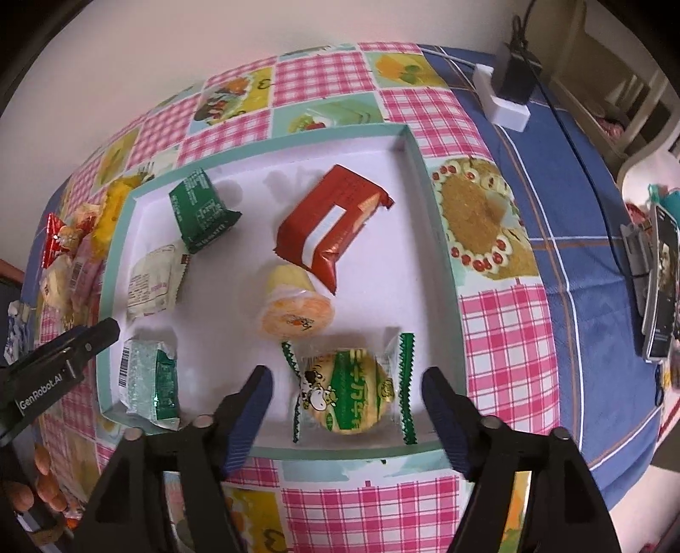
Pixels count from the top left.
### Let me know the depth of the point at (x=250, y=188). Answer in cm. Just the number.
20.6

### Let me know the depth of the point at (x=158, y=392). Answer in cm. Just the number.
14.6

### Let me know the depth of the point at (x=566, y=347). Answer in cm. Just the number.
14.8

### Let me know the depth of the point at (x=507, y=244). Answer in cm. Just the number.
16.7

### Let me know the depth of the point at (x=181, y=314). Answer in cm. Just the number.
18.4

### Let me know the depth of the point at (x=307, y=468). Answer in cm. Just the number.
15.1

